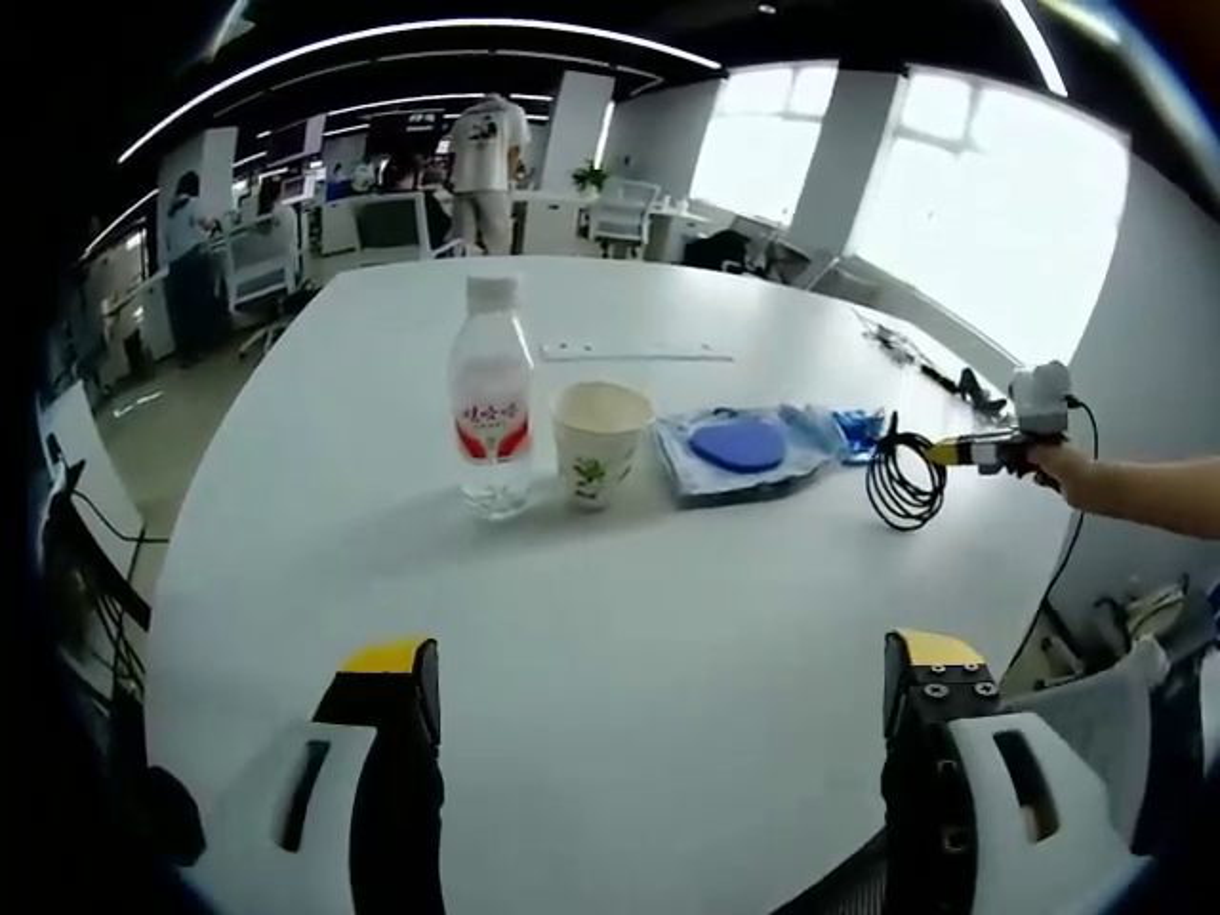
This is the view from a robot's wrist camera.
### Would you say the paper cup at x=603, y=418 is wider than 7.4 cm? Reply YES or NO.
NO

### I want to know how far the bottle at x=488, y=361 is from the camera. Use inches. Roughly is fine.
about 8 in

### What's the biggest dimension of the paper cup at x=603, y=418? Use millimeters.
about 94 mm

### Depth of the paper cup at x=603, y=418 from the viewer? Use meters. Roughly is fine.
about 0.30 m

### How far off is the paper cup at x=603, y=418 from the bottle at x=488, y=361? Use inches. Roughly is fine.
about 4 in

